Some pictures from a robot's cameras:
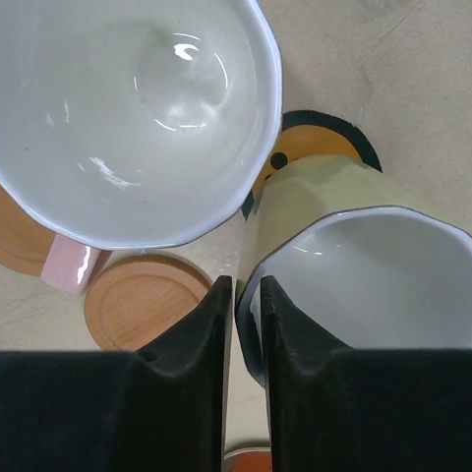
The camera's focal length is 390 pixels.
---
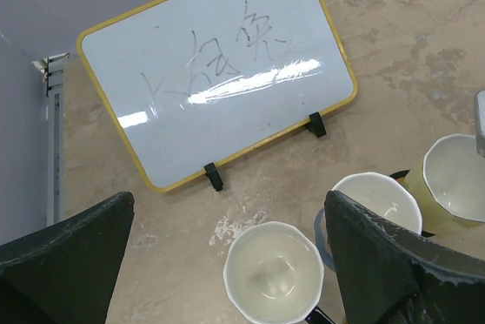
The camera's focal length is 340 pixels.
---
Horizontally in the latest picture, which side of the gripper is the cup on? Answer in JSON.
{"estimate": "right"}
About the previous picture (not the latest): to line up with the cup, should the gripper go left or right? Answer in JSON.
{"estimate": "left"}
